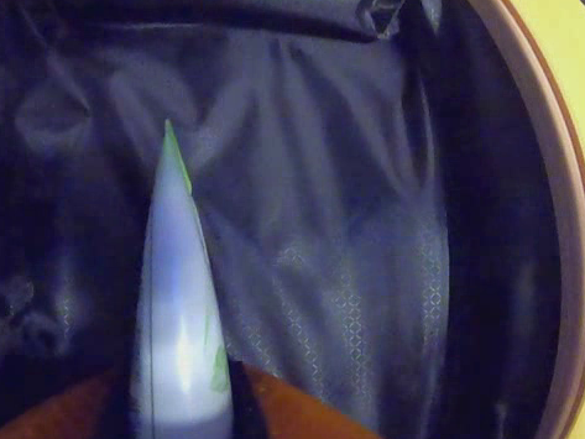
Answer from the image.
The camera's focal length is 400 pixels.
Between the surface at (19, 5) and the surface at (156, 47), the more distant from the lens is the surface at (156, 47).
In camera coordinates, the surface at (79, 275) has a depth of 0.13 m.
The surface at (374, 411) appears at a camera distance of 0.16 m.
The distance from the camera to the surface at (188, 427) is 0.09 m.
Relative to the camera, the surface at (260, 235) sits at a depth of 0.16 m.
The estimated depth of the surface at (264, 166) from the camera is 0.17 m.
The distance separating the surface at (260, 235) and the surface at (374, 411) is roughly 0.11 m.
